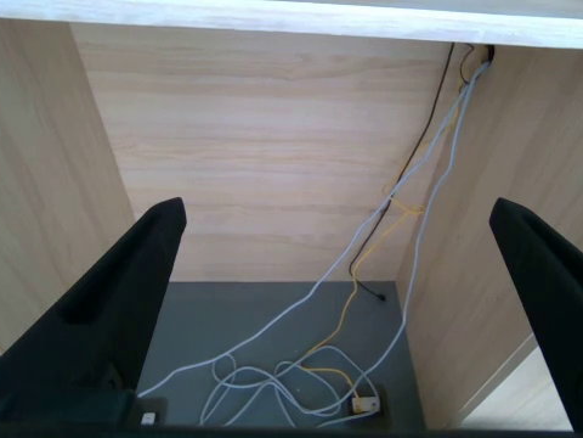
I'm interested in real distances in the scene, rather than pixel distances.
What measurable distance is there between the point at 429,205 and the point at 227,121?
498 millimetres

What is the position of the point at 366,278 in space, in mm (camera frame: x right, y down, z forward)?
(221, 175, 1206)

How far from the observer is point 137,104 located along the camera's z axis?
2.729 ft

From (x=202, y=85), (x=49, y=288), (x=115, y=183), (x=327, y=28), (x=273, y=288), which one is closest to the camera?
(x=327, y=28)

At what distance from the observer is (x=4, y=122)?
58.9 cm

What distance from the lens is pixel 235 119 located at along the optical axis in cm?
85.6

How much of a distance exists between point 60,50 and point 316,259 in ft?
2.457

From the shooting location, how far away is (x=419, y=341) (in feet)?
3.357

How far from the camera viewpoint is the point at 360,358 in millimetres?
1072

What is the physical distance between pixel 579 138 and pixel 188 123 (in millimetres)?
677

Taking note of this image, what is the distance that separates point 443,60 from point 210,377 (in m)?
0.889

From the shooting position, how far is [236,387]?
1028 mm

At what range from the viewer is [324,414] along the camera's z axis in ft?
3.248

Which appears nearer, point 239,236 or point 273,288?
point 239,236

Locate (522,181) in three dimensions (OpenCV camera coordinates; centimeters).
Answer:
(35.7, -5.6, 62.5)

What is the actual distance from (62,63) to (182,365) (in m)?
0.723

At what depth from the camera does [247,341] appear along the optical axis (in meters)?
1.100

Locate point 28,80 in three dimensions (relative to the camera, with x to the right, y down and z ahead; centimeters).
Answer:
(-38.3, -20.1, 63.6)

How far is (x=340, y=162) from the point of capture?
0.929 meters

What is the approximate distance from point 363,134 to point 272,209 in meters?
0.295

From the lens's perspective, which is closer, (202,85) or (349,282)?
(202,85)

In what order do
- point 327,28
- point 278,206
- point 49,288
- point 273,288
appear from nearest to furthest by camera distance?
1. point 327,28
2. point 49,288
3. point 278,206
4. point 273,288

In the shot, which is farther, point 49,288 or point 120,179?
point 120,179
